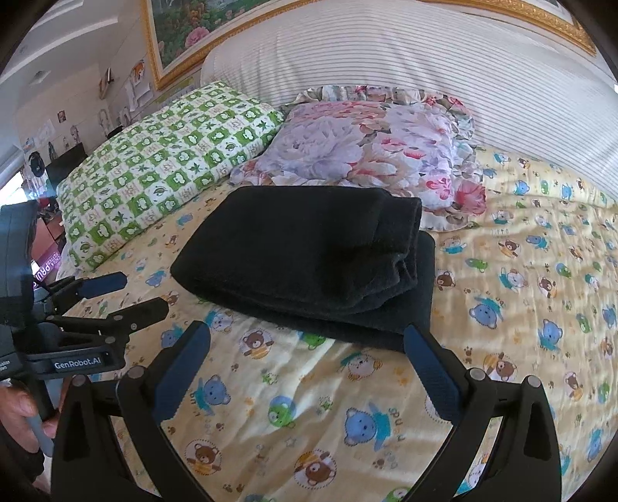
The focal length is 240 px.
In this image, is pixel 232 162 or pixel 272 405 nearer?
pixel 272 405

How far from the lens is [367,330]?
176 millimetres

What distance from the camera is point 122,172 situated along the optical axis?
1.214 feet

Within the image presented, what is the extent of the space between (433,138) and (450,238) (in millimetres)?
183

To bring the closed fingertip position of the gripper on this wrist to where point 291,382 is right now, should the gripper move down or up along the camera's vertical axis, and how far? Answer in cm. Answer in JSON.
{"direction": "down", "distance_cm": 6.5}

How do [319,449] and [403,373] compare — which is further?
[403,373]

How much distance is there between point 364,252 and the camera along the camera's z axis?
0.18 m

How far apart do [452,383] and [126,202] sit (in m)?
0.51

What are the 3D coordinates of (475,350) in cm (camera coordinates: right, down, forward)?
(12.9, 7.3, 13.8)

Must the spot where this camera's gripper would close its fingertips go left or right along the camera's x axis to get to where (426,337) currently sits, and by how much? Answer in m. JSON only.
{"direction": "right", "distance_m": 0.051}

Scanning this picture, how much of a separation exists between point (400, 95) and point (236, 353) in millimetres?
513

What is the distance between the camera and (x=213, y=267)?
0.20 m

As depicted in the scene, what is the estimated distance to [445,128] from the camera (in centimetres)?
33.0

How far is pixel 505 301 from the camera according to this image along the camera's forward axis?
158 mm

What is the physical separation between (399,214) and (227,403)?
0.21 meters

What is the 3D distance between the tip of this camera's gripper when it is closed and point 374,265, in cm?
6.2

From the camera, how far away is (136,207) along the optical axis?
0.36 m

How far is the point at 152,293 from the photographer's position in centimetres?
25.9

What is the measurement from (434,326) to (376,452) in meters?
0.11

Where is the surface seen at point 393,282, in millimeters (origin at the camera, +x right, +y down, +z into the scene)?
(58, 18, 150)

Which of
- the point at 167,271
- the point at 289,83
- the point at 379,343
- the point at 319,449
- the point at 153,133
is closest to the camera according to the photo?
the point at 319,449

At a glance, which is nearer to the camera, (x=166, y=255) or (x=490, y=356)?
(x=490, y=356)

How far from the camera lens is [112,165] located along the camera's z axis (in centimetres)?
37.1

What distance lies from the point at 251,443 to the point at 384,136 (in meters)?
0.41

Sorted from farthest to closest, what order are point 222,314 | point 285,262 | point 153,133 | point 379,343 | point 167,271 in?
point 153,133
point 167,271
point 222,314
point 285,262
point 379,343

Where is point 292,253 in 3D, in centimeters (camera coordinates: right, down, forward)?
(-1.1, -0.1, 19.6)

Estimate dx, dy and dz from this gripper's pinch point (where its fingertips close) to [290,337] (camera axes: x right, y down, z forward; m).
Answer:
(-0.015, 0.036, 0.071)
